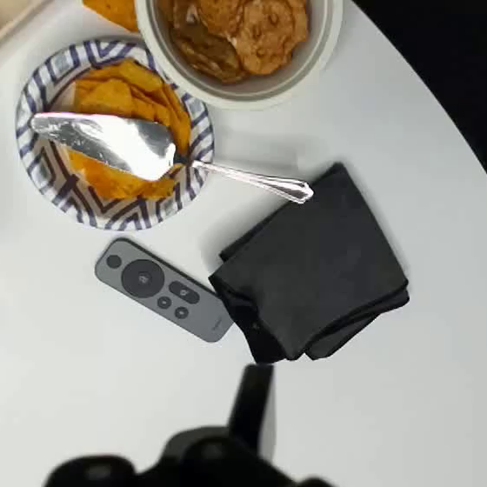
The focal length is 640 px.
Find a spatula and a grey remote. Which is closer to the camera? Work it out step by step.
Spatula: at (110, 143), depth ≈ 52.7 cm
Grey remote: at (163, 290), depth ≈ 61.0 cm
Comparison: 52.7 < 61.0
Answer: spatula
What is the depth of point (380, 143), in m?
0.602
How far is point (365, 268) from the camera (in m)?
0.647
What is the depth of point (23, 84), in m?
0.508
